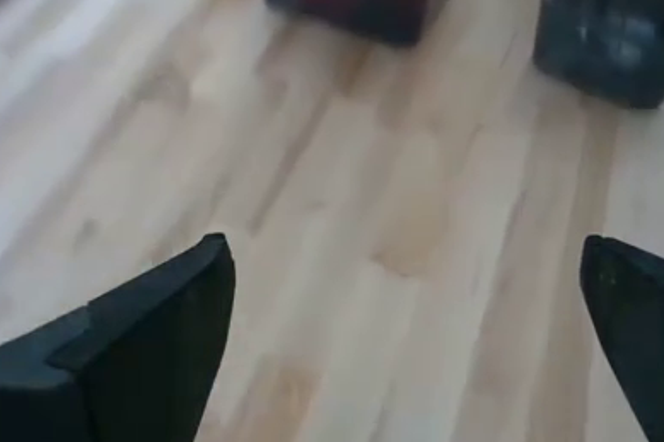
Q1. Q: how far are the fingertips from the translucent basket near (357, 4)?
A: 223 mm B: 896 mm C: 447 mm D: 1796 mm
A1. C

